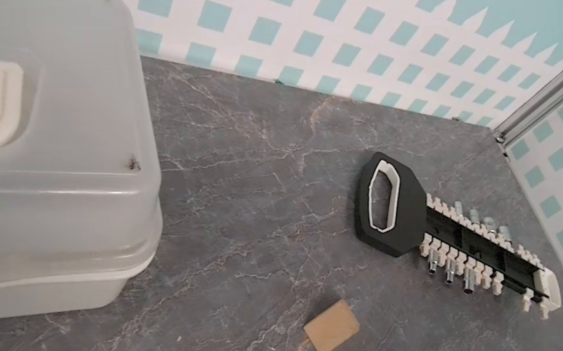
[request] Tell me how far it is between the point at (420, 198) and the point at (496, 260). Give it in centimeters. Just the number.
[reply] 12.3
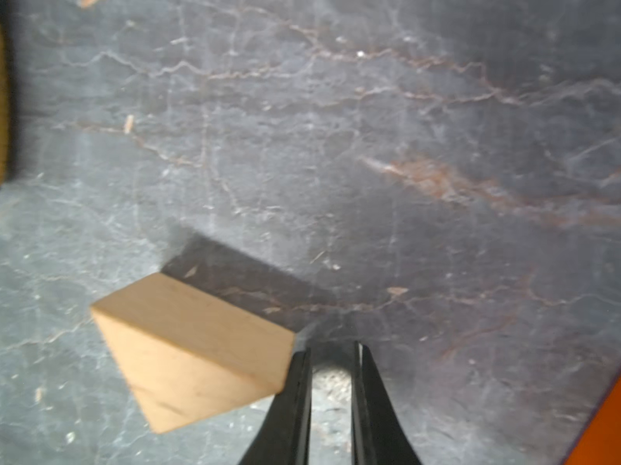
[request] Tell me how far it is between the point at (181, 369) and the point at (447, 68). Give it in centimeters. Just the number.
[reply] 12.2
